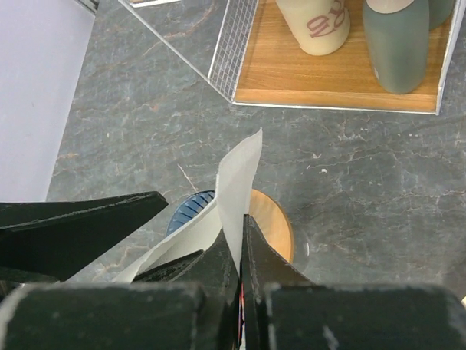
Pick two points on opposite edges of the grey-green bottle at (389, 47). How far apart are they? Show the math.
Real size ≈ 5.8 cm
Endpoints: (368, 47), (427, 47)
Size in pixels = 427 - 368 = 59 px
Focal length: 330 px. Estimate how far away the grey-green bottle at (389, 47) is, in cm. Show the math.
Depth = focal length * real size / size in pixels = 330 * 5.8 / 59 = 32.4 cm
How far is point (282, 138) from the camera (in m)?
0.498
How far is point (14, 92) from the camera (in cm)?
70.2
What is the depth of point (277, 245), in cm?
31.8
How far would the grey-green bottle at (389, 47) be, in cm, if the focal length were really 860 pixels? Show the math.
Depth = focal length * real size / size in pixels = 860 * 5.8 / 59 = 84.5 cm
